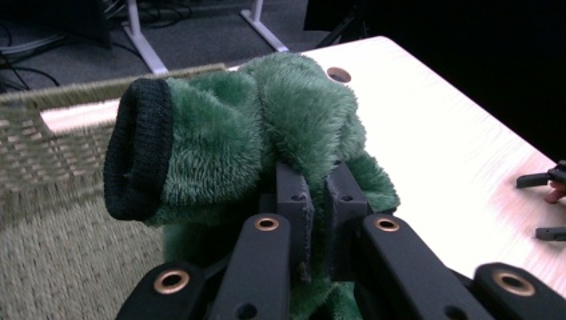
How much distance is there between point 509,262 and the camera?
383 mm

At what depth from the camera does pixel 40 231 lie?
0.276m

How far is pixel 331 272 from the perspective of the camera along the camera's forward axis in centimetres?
8.4

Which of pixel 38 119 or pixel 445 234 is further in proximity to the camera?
pixel 445 234

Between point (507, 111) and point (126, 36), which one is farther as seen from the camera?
point (126, 36)

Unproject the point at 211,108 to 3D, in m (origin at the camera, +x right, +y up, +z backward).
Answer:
(-0.025, 0.018, -0.102)

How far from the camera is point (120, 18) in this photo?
165.9 centimetres

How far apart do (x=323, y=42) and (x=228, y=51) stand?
56.3 cm

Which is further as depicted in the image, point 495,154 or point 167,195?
point 495,154

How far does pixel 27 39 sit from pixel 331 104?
1904 mm

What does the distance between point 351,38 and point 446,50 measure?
588mm

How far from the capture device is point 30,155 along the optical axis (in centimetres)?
27.2

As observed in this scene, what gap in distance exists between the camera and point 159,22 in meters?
1.727

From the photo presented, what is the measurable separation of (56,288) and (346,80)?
533mm

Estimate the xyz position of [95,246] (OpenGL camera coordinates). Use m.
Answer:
(-0.182, -0.083, -0.279)

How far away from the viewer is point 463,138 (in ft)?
1.751

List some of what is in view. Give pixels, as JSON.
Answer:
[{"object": "dark knitted cuff", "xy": [136, 156]}]

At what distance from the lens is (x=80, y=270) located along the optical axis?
26.4 centimetres
